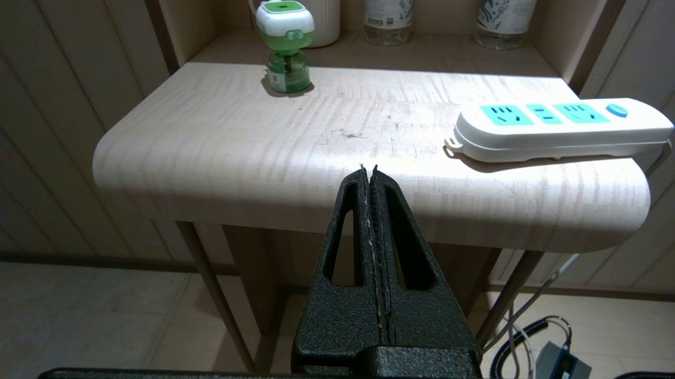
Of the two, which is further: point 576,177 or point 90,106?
point 90,106

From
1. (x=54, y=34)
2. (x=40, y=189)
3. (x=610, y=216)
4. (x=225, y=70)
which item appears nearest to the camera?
(x=610, y=216)

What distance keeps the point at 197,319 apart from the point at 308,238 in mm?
426

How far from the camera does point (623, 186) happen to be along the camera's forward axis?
26.2cm

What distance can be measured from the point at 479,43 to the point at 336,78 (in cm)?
22.9

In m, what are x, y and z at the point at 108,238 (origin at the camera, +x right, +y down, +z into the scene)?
(-0.731, 0.142, 1.085)

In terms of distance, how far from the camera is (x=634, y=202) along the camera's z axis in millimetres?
258

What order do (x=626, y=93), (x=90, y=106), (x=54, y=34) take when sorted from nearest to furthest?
(x=626, y=93)
(x=54, y=34)
(x=90, y=106)

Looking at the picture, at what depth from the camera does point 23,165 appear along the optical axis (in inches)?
35.81

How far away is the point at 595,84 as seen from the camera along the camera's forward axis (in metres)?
0.510

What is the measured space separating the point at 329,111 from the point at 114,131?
20.7cm

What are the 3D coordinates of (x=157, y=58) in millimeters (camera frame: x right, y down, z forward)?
(-358, -270, 675)

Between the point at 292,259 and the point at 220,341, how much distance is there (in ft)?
0.991

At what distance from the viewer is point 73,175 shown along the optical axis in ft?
3.012

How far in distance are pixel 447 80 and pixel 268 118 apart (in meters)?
0.213

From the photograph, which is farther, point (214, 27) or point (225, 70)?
point (214, 27)

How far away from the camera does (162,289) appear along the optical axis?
1087 millimetres

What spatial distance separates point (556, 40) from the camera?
1.399ft

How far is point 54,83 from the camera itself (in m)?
0.744

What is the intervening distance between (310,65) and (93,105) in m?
0.616

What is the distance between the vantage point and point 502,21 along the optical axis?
0.444 m

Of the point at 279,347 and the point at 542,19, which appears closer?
the point at 542,19

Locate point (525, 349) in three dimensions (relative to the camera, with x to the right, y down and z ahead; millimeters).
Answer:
(532, 443, 966)
